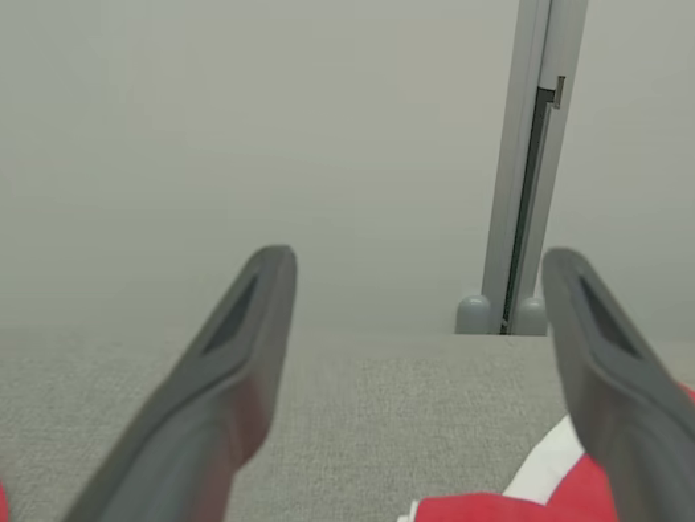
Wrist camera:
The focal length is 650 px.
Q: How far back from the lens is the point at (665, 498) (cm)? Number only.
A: 6.3
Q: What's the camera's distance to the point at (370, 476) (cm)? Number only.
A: 32.7
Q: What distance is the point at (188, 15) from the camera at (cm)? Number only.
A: 65.7
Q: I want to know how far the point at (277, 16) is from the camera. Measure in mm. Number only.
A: 650
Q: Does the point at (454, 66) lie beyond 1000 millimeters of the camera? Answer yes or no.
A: No
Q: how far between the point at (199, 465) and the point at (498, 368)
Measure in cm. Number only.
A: 36.8
